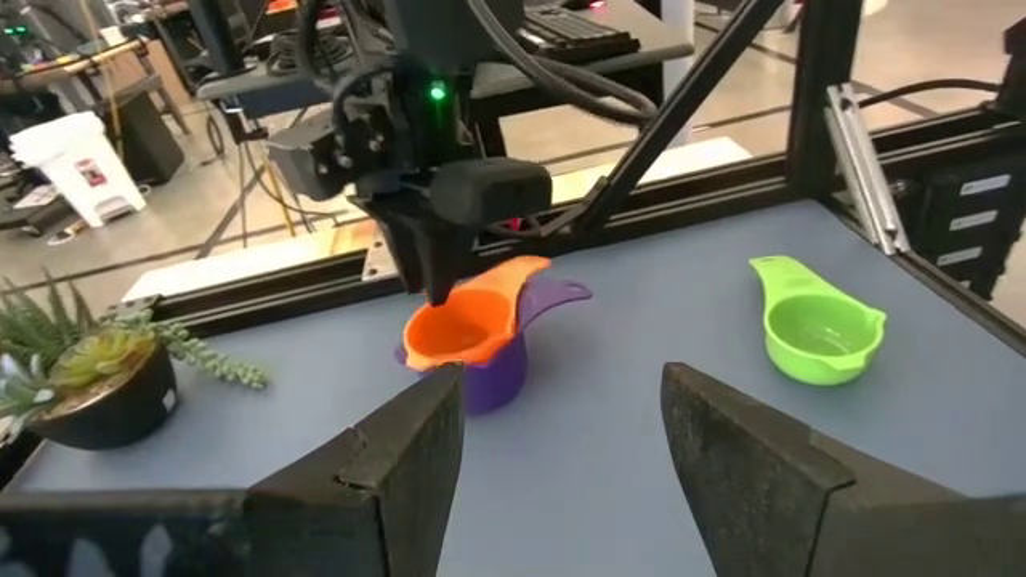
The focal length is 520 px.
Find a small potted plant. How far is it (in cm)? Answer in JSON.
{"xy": [87, 369], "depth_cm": 36.9}
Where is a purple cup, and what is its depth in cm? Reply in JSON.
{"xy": [492, 385], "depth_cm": 34.9}
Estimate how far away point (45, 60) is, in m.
3.39
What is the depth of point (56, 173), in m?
3.08
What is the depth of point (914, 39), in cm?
277.2
